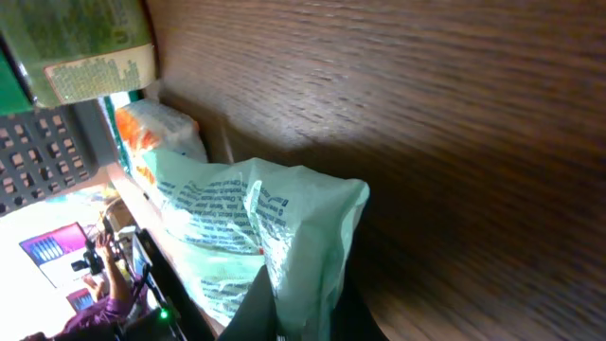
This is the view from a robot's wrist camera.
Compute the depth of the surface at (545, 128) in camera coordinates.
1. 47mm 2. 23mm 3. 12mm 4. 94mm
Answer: 1. 47mm
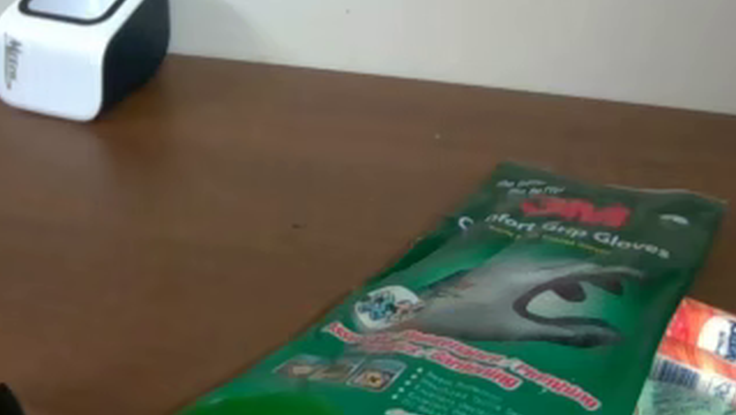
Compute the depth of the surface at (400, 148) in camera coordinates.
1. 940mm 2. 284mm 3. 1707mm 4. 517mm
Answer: 4. 517mm
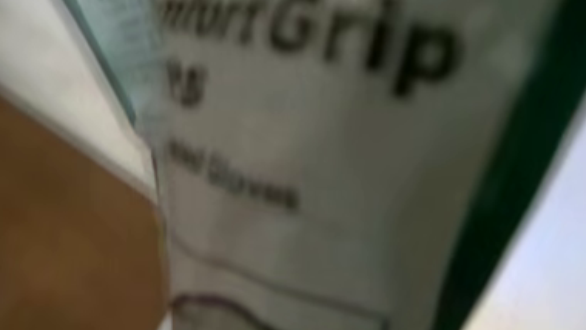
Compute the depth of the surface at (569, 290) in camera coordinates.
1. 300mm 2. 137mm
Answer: 1. 300mm
